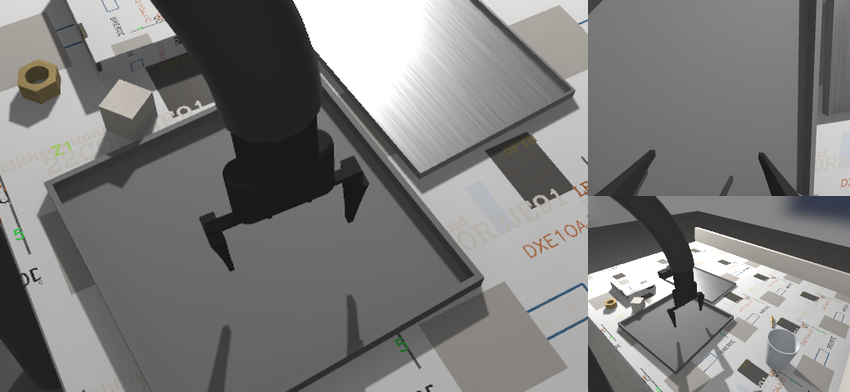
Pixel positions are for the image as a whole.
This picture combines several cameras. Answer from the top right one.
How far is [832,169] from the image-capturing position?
0.207 m

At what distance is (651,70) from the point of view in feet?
0.508

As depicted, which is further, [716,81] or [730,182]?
[730,182]

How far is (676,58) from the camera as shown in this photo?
0.154 m

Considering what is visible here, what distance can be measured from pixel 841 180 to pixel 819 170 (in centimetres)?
4.2

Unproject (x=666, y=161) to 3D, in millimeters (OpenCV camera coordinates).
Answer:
(-66, 80, 180)

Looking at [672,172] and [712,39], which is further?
[672,172]

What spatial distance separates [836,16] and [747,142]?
0.176 metres

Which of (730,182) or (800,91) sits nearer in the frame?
(800,91)

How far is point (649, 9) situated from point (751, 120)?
16.4 cm

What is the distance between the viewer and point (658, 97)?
162 mm

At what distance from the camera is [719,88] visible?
6.50 inches

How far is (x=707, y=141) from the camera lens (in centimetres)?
17.8

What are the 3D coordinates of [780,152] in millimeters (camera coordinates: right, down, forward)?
(82, 73, 190)

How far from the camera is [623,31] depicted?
144 mm

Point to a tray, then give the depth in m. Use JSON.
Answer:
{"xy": [703, 94], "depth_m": 0.165}

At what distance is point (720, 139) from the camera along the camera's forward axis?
17.9 centimetres

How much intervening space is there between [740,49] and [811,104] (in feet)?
0.343
